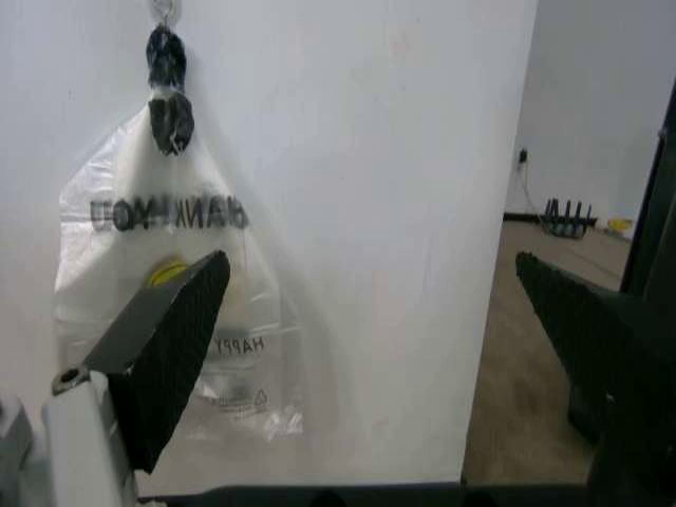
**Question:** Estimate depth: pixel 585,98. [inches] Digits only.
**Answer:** 95.6

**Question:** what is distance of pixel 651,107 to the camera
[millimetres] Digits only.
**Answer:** 2474

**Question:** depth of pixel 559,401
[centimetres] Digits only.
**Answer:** 98.5

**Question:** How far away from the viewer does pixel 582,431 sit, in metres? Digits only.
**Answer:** 0.881

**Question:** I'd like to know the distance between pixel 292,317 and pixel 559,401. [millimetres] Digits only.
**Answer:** 903

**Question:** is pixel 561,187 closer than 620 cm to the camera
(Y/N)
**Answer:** Y

